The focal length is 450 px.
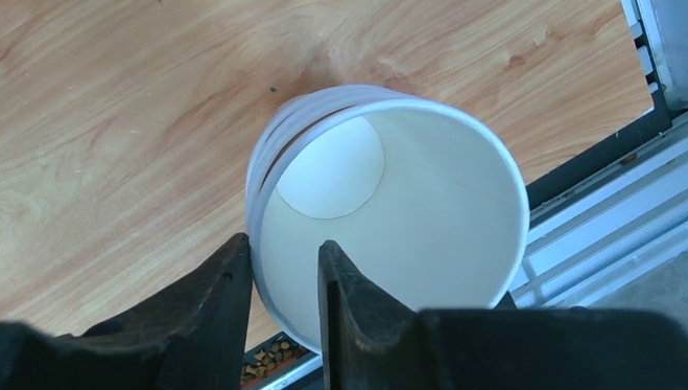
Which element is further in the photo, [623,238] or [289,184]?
[623,238]

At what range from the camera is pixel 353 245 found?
22.0cm

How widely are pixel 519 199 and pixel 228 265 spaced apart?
96mm

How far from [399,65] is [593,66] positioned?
0.137 metres

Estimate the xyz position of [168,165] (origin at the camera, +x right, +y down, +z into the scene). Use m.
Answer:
(-0.112, -0.019, 0.275)

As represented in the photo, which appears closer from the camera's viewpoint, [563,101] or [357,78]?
[357,78]

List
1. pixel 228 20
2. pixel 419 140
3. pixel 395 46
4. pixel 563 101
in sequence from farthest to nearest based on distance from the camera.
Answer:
pixel 563 101
pixel 395 46
pixel 228 20
pixel 419 140

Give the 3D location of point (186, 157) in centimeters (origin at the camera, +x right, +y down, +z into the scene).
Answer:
(-10.0, -2.4, 27.6)

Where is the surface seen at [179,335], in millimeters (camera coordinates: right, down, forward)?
(-25, 21, 66)

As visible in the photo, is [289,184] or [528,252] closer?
[289,184]

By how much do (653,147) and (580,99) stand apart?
8.6 cm

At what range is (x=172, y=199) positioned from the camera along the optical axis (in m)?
0.282

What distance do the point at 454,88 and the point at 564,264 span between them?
0.171 meters

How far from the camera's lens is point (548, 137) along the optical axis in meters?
0.328

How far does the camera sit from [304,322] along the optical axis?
0.509 ft

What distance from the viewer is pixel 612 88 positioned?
327 mm

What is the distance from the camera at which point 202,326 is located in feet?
0.253

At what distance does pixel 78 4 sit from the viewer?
0.780ft

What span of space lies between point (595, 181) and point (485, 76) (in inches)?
5.14

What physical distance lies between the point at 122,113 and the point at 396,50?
17.4cm

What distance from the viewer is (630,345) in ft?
0.118

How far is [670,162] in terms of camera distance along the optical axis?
36.1cm

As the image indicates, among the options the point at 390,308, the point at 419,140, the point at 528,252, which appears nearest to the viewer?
the point at 390,308
